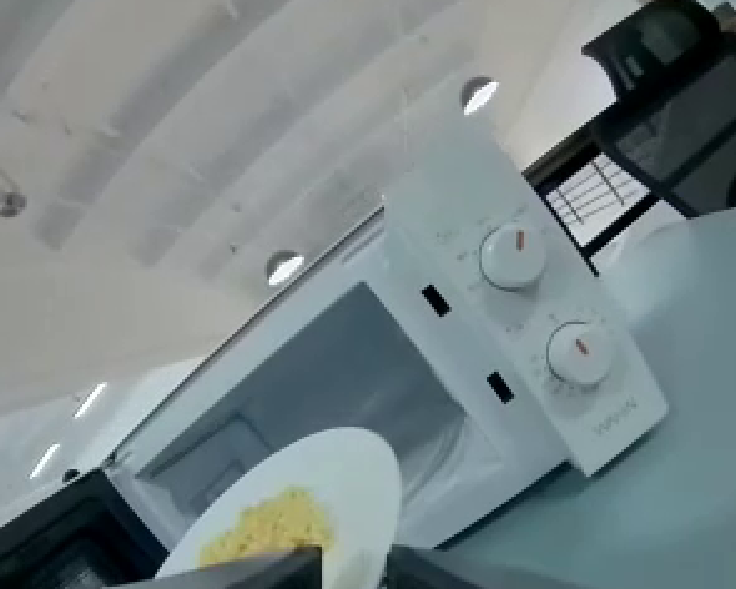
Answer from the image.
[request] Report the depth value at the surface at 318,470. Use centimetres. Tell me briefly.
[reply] It's roughly 14.3 centimetres from the lens.
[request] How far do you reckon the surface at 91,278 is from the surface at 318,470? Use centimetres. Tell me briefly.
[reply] Roughly 437.8 centimetres.
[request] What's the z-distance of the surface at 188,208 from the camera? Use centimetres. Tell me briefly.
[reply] That's 416.3 centimetres.
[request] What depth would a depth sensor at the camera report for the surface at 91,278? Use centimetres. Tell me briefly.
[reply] It's 343.3 centimetres away.
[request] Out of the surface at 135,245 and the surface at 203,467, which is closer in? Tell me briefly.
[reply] Should be the surface at 203,467.
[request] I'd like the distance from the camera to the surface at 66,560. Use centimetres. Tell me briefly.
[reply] Depth: 20.2 centimetres.
